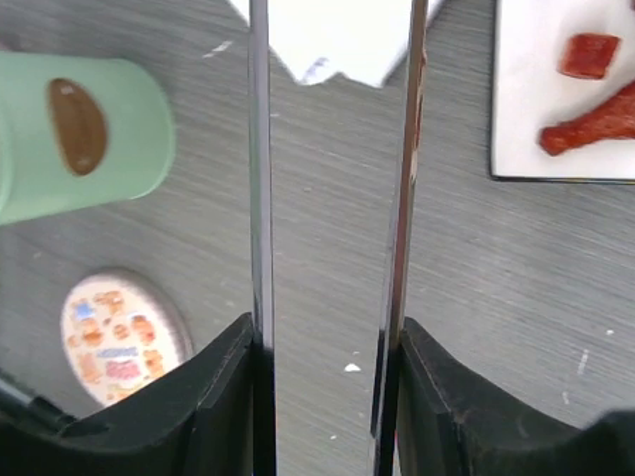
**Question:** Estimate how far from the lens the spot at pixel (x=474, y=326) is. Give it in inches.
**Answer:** 13.8 in

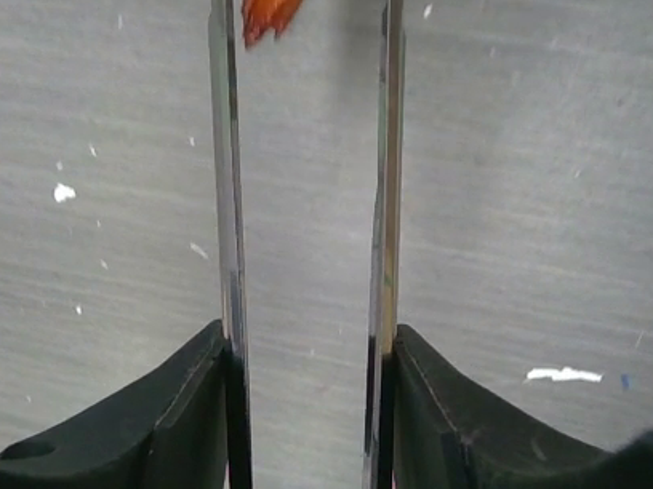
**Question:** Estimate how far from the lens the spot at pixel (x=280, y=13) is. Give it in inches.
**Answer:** 8.4 in

